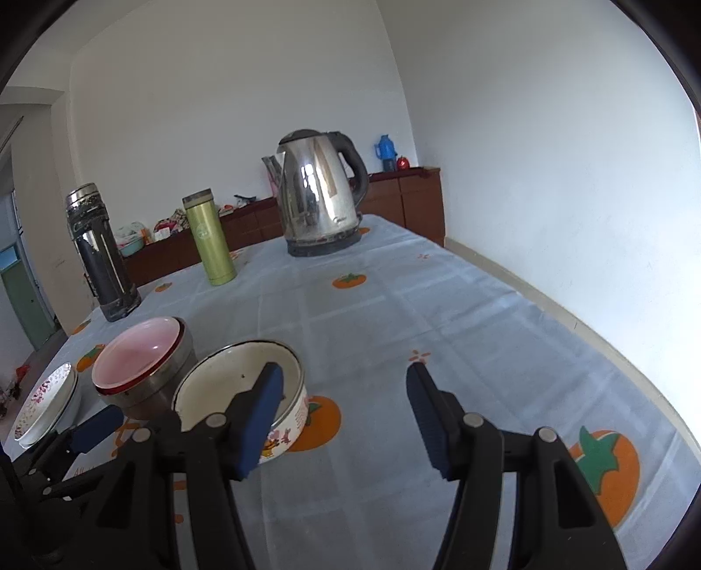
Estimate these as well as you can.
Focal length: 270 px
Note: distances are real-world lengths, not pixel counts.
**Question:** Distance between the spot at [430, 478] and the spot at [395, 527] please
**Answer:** 38 mm

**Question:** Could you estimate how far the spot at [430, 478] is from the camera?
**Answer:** 131 mm

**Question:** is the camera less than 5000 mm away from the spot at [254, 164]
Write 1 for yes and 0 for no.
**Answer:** 1

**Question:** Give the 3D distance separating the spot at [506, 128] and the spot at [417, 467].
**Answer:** 1814 mm

